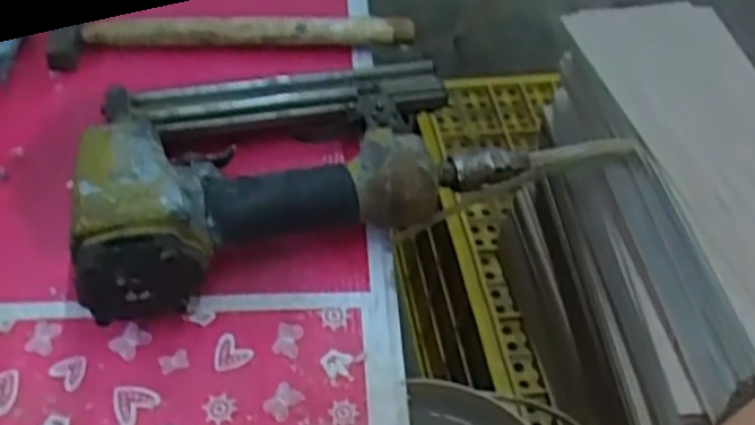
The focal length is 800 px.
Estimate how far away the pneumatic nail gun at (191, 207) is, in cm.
46.5
